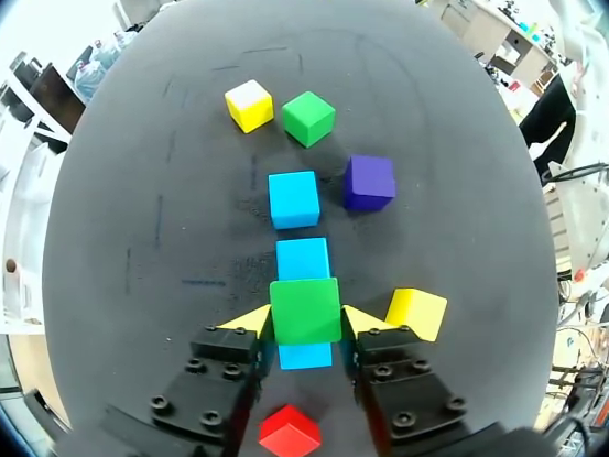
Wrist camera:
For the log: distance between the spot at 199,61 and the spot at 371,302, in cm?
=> 33.3
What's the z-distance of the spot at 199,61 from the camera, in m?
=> 0.220
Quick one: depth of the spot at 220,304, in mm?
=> 155
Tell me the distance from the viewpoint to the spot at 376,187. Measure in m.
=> 0.148
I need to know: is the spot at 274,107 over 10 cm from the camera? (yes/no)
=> Yes.
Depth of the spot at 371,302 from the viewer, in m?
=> 0.159
